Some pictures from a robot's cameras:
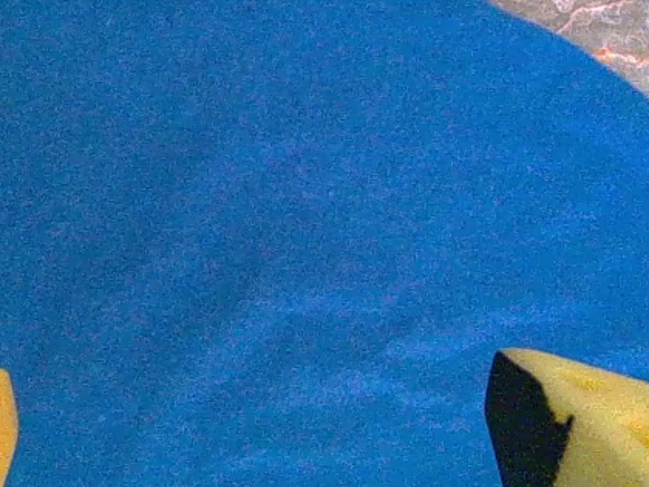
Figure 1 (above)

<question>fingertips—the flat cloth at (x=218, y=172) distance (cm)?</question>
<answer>The distance separating the flat cloth at (x=218, y=172) from the fingertips is 9.0 cm.</answer>
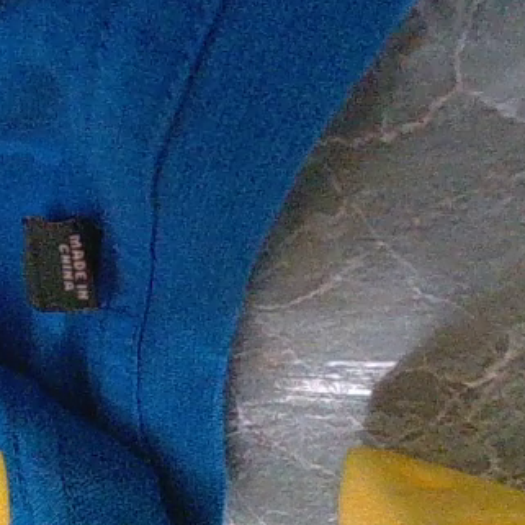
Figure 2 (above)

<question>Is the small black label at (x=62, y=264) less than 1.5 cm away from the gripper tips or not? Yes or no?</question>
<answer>No.</answer>
